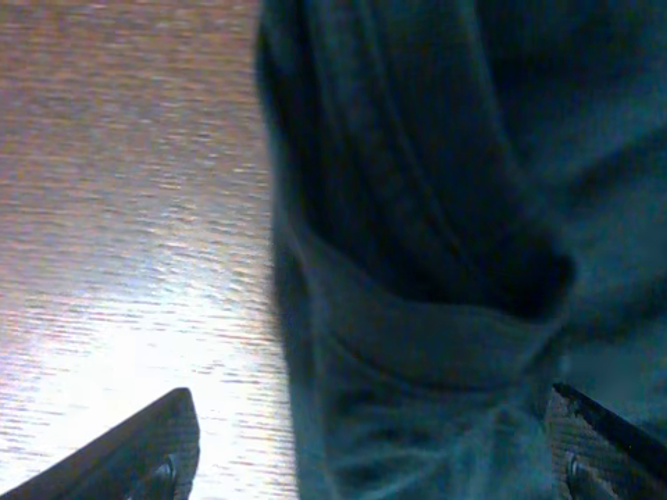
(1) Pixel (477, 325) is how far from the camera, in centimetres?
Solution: Depth: 9.8 centimetres.
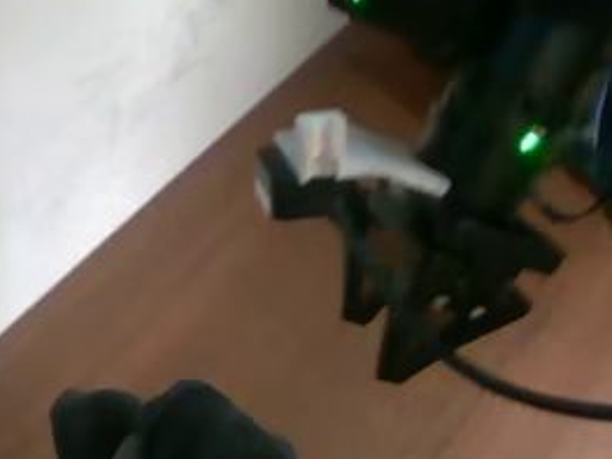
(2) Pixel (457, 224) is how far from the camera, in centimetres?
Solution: Depth: 34.4 centimetres.
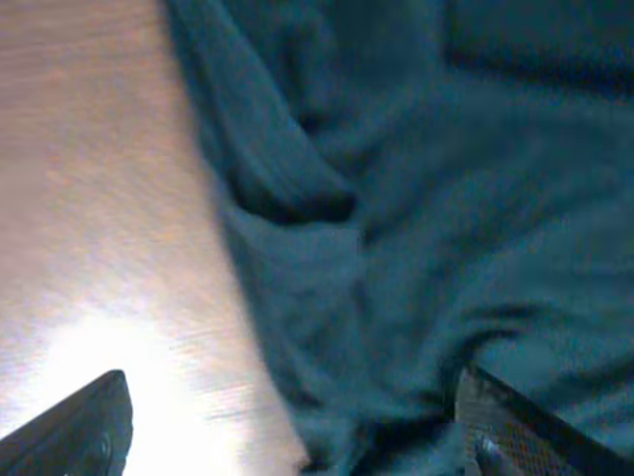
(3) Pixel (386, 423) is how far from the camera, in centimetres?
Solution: Depth: 21.9 centimetres.
